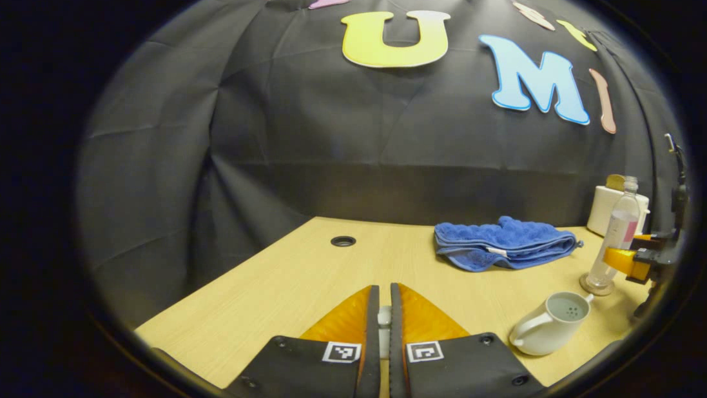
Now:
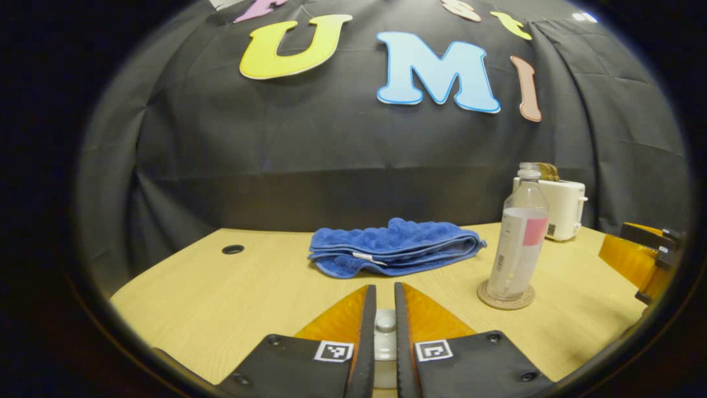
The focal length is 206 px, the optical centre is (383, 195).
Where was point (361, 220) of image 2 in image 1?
[469, 217]
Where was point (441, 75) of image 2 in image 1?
[542, 84]
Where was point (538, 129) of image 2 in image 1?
[613, 141]
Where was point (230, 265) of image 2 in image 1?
[349, 258]
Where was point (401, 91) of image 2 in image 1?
[512, 96]
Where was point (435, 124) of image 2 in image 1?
[541, 131]
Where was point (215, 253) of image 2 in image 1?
[324, 243]
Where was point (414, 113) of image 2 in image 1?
[523, 118]
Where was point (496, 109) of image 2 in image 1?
[587, 121]
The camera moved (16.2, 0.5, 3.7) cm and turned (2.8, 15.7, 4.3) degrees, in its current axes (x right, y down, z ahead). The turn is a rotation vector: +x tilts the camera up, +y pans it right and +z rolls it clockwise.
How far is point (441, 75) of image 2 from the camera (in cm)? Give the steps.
Same point in image 1: (542, 84)
Lens distortion: too large to triangulate
Depth by eye ≈ 50.1 cm
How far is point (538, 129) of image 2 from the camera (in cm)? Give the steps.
Same point in image 1: (613, 141)
Lens distortion: too large to triangulate
Depth by eye ≈ 56.7 cm
